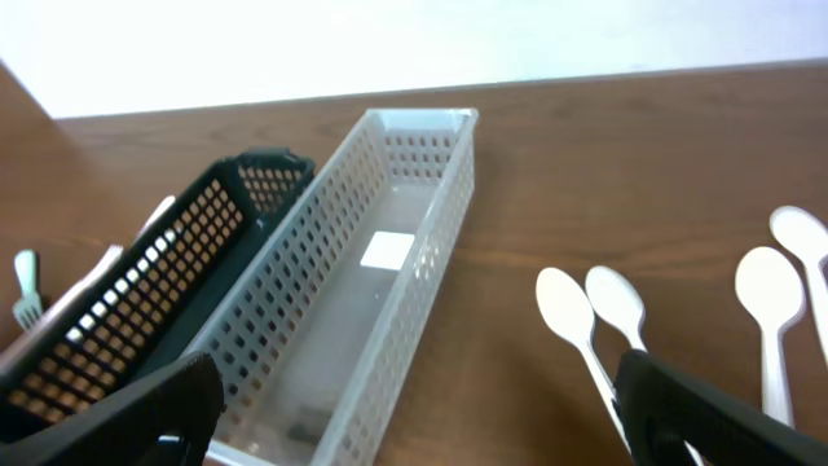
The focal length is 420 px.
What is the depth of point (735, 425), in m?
0.06
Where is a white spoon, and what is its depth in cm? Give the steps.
Position in the image: (616, 302)
Opposite edges: (587, 272), (641, 326)
Size in the image = sqrt((641 - 587)^2 + (326 - 272)^2) = 76 px
Actual size ≈ 5.8 cm
Depth = focal length * actual size / size in the image = 420 * 5.8 / 76 = 32.1 cm
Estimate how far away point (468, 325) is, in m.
0.34
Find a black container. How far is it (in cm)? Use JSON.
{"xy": [122, 332], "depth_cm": 36.0}
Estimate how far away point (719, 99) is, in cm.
47.8
